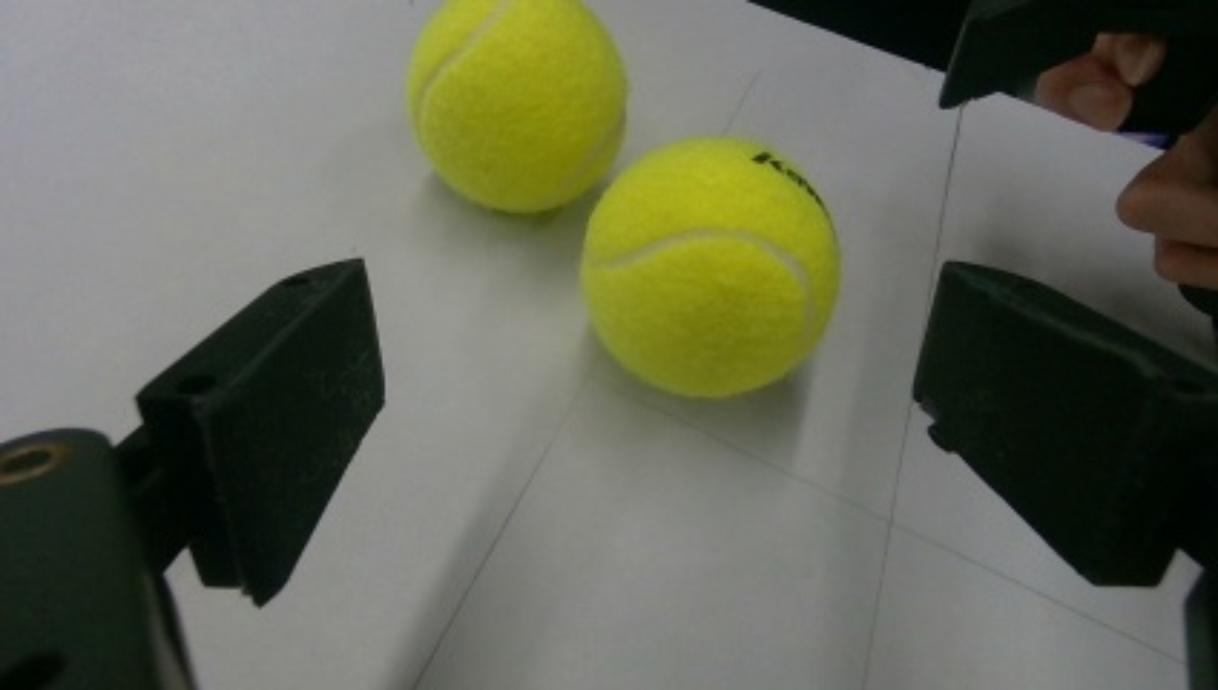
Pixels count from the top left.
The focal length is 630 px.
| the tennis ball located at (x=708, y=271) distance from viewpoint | 13.5 cm |
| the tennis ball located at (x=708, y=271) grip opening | 6.1 cm |
